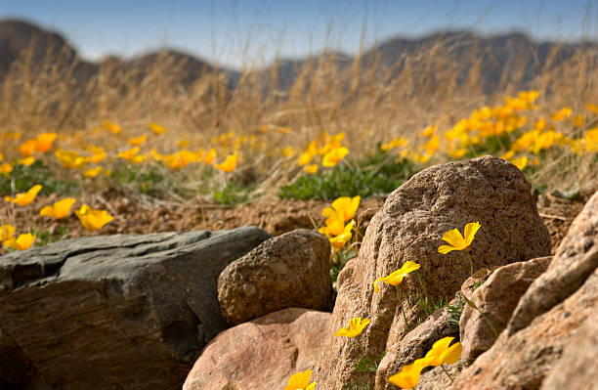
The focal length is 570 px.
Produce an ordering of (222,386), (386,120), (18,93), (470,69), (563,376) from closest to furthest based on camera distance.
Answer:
(563,376) < (222,386) < (386,120) < (470,69) < (18,93)

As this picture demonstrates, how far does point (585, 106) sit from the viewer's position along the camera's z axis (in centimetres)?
432

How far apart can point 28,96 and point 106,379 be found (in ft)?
19.3

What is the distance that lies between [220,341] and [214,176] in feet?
11.2

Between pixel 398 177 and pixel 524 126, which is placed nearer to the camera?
pixel 398 177

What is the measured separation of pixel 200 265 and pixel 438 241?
144 centimetres

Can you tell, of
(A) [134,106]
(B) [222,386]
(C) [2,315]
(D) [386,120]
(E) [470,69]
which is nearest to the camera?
(B) [222,386]

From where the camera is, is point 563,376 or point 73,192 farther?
point 73,192

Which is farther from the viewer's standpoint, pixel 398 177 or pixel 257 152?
pixel 257 152

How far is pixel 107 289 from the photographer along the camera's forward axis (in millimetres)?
2770

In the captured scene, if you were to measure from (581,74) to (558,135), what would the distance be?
0.50 meters

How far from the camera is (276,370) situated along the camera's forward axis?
2338 mm

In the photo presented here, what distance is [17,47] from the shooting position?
2808 cm

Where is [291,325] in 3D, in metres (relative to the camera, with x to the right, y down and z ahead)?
(-0.03, 0.57, 2.53)

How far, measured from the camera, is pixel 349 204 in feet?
8.59

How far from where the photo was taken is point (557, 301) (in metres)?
1.20

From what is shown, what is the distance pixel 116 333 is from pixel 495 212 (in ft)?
6.06

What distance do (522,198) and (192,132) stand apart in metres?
6.79

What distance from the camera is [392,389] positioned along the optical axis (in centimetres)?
157

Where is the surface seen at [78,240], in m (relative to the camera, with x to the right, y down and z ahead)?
(-1.28, 0.27, 3.33)

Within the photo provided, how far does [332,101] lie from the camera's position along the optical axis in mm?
5699

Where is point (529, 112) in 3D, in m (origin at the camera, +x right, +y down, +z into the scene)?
(2.61, -0.93, 6.50)

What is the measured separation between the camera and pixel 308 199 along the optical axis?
4.60 m
